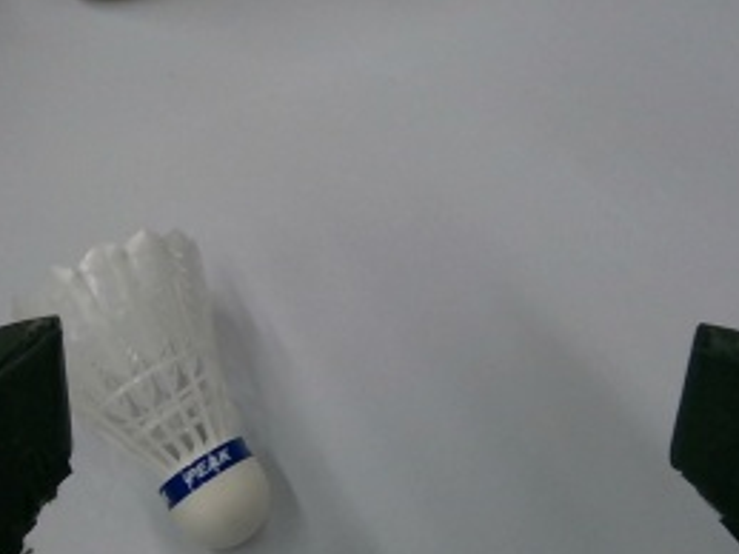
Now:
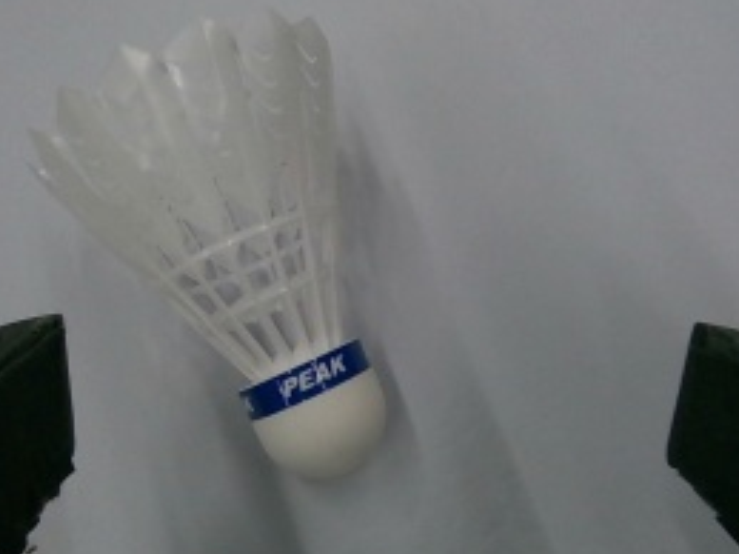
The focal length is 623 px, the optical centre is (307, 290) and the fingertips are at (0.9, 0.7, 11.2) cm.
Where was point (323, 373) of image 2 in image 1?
[214, 462]
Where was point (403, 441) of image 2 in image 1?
[292, 514]
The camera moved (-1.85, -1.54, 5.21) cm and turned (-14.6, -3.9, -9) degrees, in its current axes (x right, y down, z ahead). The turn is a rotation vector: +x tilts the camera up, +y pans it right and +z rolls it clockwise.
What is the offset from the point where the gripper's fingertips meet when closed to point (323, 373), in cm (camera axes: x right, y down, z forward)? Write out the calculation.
Same point in image 1: (214, 462)
Lens distortion: small
Corrected for the turn = (214, 462) rotated by (14.6, 3.9, 9) degrees = (247, 286)
Parallax in y = 286 − 373 = -87 px
Pixels from centre = 286 − 290 = -4 px
Depth = (focal length × move down − pixels from centre × move ahead) ÷ parallax = (623 × (-1.54) − (-4) × 5.21) ÷ (-87) = (-959.42 − (-20.84)) ÷ (-87) = -938.58 ÷ (-87) = 10.8 cm
Right of the camera = (x − centre x) × depth ÷ focal length = (323 − 307) × 10.8 ÷ 623 = 0.3 cm
Down from the camera = (y − centre y) × depth ÷ focal length = (373 − 290) × 10.8 ÷ 623 = 1.4 cm
From the fingertips = (right, down, depth) − fingertips = (0.3, 1.4, 10.8) − (0.9, 0.7, 11.2) = (-0.6, 0.7, -0.4) cm
Is that point where the fingertips would close? yes
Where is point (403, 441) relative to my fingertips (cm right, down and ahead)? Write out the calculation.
Same point in image 1: (292, 514)
Lens distortion: small
Corrected for the turn = (292, 514) rotated by (14.6, 3.9, 9) degrees = (313, 345)
Parallax in y = 345 − 441 = -96 px
Pixels from centre = 345 − 290 = 55 px
Depth = (focal length × move down − pixels from centre × move ahead) ÷ parallax = (623 × (-1.54) − 55 × 5.21) ÷ (-96) = (-959.42 − 286.55) ÷ (-96) = -1245.97 ÷ (-96) = 13.0 cm
Right of the camera = (x − centre x) × depth ÷ focal length = (403 − 307) × 13.0 ÷ 623 = 2.0 cm
Down from the camera = (y − centre y) × depth ÷ focal length = (441 − 290) × 13.0 ÷ 623 = 3.2 cm
From the fingertips = (right, down, depth) − fingertips = (2.0, 3.2, 13.0) − (0.9, 0.7, 11.2) = (1.1, 2.5, 1.8) cm
Is that point where the fingertips would close? no
